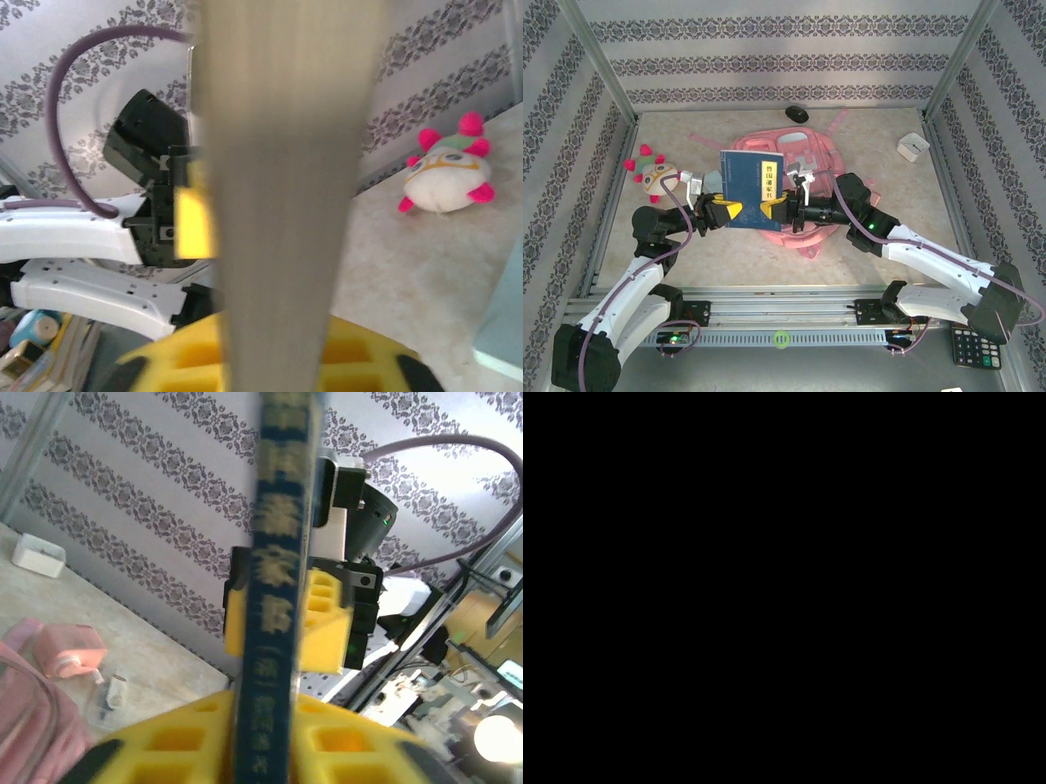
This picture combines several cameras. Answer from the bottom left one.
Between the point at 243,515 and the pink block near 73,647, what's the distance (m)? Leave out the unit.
0.468
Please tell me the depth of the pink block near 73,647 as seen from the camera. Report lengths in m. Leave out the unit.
0.460
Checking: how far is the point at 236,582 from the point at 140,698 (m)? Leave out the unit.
0.417
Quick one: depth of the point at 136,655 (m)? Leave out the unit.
0.628
